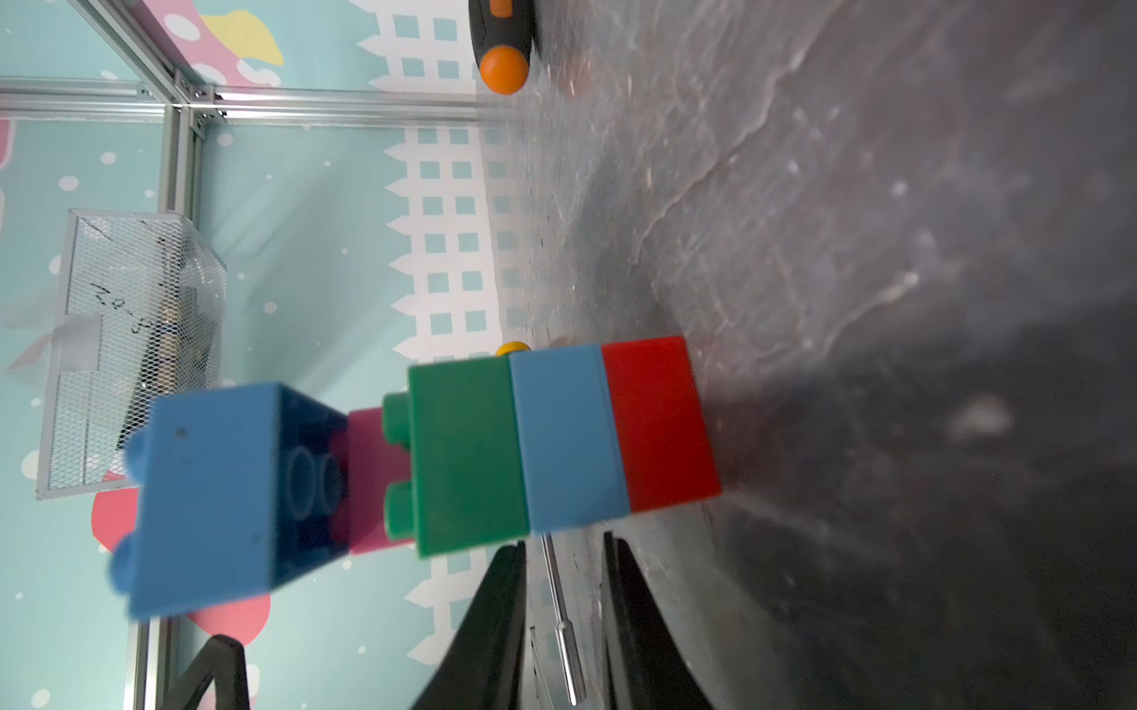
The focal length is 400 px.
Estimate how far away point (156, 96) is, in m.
0.54
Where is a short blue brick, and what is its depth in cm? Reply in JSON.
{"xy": [566, 425], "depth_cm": 7.5}
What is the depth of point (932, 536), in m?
0.04
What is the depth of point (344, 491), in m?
0.08
